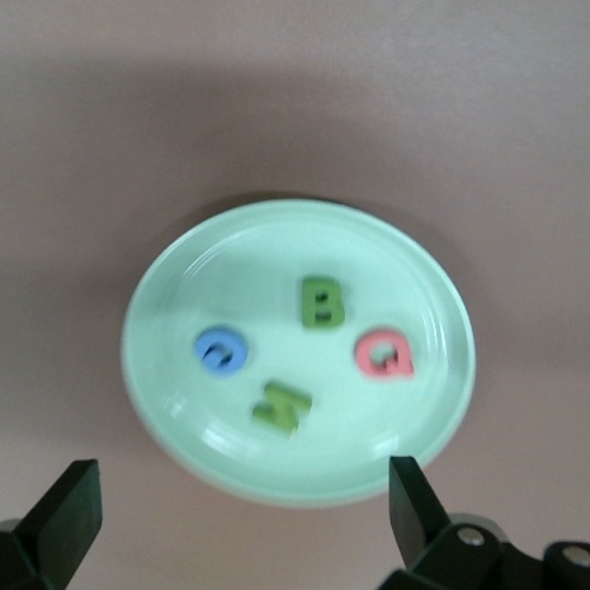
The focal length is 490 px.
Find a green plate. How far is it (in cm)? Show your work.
Position in the image: (187, 286)
Edges: (122, 353), (475, 353)
Apparent span = 475 − 122 = 353 px
Physical span ≈ 19.7 cm
Depth = focal length × physical span / apparent span = 490 × 19.7 / 353 = 27.3 cm
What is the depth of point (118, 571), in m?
0.401
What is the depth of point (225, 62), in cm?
24.4
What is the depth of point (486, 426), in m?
0.310
